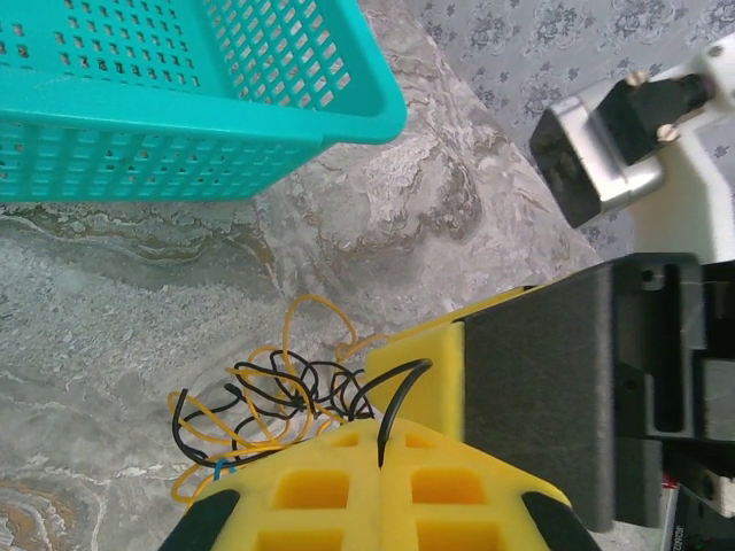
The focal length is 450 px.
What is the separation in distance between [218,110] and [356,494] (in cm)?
13.4

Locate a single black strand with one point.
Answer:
(385, 419)

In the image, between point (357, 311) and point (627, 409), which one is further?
point (357, 311)

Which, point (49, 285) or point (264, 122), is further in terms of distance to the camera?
point (49, 285)

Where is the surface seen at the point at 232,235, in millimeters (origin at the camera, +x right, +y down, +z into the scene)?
(-80, -23, 258)

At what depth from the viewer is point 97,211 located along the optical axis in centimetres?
22.0

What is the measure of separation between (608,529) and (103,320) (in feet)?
0.666

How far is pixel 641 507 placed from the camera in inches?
3.97

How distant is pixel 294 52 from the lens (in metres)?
0.257

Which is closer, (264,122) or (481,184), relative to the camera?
(264,122)

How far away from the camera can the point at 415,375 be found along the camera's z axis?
0.347 feet

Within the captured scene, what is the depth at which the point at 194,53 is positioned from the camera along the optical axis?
30.1 centimetres

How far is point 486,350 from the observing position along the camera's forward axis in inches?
4.21

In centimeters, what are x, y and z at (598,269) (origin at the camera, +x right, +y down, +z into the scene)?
(5.2, -0.2, 10.2)

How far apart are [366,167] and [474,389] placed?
0.906 ft

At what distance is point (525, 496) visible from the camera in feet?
0.203

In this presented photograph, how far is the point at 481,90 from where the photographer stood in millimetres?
615
